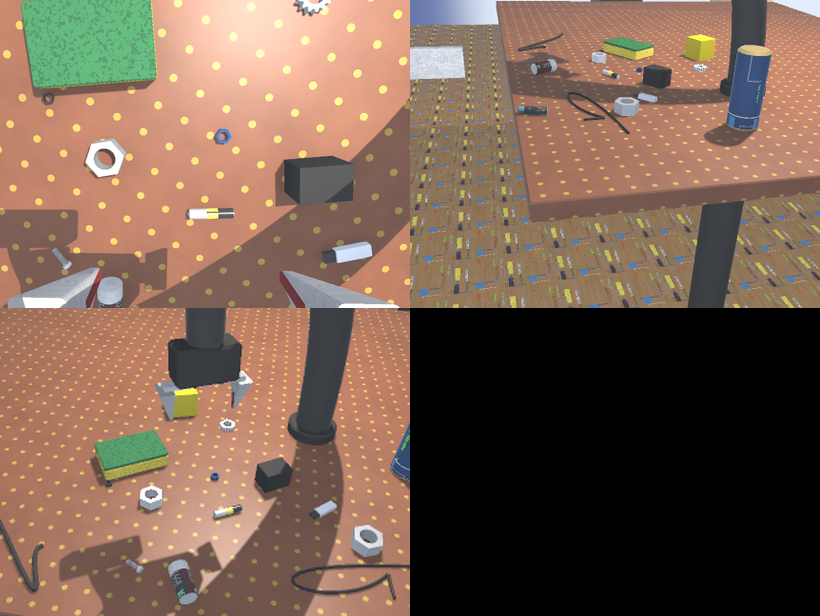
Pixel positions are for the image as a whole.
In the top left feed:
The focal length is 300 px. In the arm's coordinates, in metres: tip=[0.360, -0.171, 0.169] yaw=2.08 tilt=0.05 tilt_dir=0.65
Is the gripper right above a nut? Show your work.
Nut: pixel (224, 140)
Going straight down, the gripper lands at: (177, 176)
Gap right in the image ~ 0.045 m
Gap up in the image ~ 0.037 m
Image right, in the arm's axes = (cos(yaw), sin(yaw)) = (cos(2.08), sin(2.08)) = (-0.487, 0.873)
Image up, in the arm's axes = (-sin(yaw), cos(yaw)) = (-0.873, -0.487)
Move = gap right * image right + gap up * image up = 0.045 * (-0.487, 0.873) + 0.037 * (-0.873, -0.487) = (-0.054, 0.021) m
New position = tip + move = (0.360, -0.171) + (-0.054, 0.021) = (0.306, -0.150) m
Distance to move = sqrt((-0.054)**2 + 0.021**2) = 0.058 m
Lined up (within 0.02 m)? 0.058 >= 0.02, so no
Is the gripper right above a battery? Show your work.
Battery: pixel (211, 213)
Going straight down, the gripper lands at: (177, 176)
Gap right in the image ~ 0.033 m
Gap up in the image ~ -0.036 m
Image right, in the arm's axes = (cos(yaw), sin(yaw)) = (cos(2.08), sin(2.08)) = (-0.487, 0.873)
Image up, in the arm's axes = (-sin(yaw), cos(yaw)) = (-0.873, -0.487)
Move = gap right * image right + gap up * image up = 0.033 * (-0.487, 0.873) + (-0.036) * (-0.873, -0.487) = (0.015, 0.046) m
New position = tip + move = (0.360, -0.171) + (0.015, 0.046) = (0.375, -0.125) m
Distance to move = sqrt(0.015**2 + 0.046**2) = 0.048 m
Lined up (within 0.02 m)? 0.048 >= 0.02, so no
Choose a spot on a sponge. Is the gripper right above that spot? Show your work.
Sponge: pixel (89, 41)
Going straight down, the gripper lands at: (177, 176)
Gap right in the image ~ -0.077 m
Gap up in the image ~ 0.123 m
Image right, in the arm's axes = (cos(yaw), sin(yaw)) = (cos(2.08), sin(2.08)) = (-0.487, 0.873)
Image up, in the arm's axes = (-sin(yaw), cos(yaw)) = (-0.873, -0.487)
Move = gap right * image right + gap up * image up = -0.077 * (-0.487, 0.873) + 0.123 * (-0.873, -0.487) = (-0.070, -0.127) m
New position = tip + move = (0.360, -0.171) + (-0.070, -0.127) = (0.290, -0.298) m
Distance to move = sqrt((-0.070)**2 + (-0.127)**2) = 0.145 m
Lined up (within 0.02 m)? 0.145 >= 0.02, so no
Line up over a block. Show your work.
Block: pixel (319, 180)
Going straight down, the gripper lands at: (177, 176)
Gap right in the image ~ 0.122 m
Gap up in the image ~ 0.007 m
Image right, in the arm's axes = (cos(yaw), sin(yaw)) = (cos(2.08), sin(2.08)) = (-0.487, 0.873)
Image up, in the arm's axes = (-sin(yaw), cos(yaw)) = (-0.873, -0.487)
Move = gap right * image right + gap up * image up = 0.122 * (-0.487, 0.873) + 0.007 * (-0.873, -0.487) = (-0.066, 0.103) m
New position = tip + move = (0.360, -0.171) + (-0.066, 0.103) = (0.294, -0.068) m
Distance to move = sqrt((-0.066)**2 + 0.103**2) = 0.122 m
Lined up already (within 0.02 m)? 0.122 >= 0.02, so no
